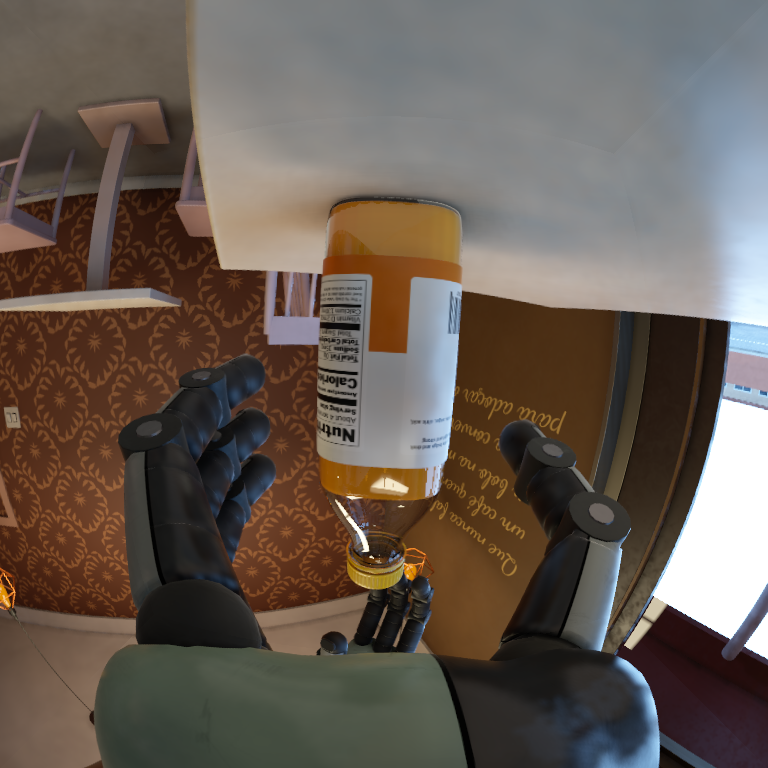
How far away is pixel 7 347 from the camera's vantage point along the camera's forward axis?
1.070 meters

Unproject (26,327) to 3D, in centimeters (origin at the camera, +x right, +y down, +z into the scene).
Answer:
(-198.7, -31.4, 112.2)

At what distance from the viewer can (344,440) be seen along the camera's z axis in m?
0.166

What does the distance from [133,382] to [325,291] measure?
1870 mm

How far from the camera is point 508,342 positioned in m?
1.250

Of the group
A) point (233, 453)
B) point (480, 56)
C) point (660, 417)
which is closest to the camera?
point (480, 56)

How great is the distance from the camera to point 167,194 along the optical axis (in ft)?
4.499

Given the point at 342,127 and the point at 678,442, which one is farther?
the point at 678,442

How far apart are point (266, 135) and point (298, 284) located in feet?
3.729

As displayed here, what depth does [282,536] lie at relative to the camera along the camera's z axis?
2.016 meters

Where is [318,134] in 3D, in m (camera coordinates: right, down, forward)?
(-0.021, -0.081, 0.089)

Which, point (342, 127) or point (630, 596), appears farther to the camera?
point (630, 596)

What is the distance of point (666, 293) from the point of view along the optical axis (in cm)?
25.9

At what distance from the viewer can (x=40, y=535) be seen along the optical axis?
125.6 centimetres

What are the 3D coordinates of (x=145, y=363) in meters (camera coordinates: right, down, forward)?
(-1.268, -0.109, 1.504)

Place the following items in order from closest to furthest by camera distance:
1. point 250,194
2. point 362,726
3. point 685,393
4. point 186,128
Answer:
point 362,726
point 250,194
point 685,393
point 186,128

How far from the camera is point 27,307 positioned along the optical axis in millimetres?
606

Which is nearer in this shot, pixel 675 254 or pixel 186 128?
pixel 675 254

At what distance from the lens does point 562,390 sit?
1024 mm

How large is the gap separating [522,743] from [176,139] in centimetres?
173.1

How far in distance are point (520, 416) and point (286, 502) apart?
4.936 feet

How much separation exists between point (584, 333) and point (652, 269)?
33.79 inches

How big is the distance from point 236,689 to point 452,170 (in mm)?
151
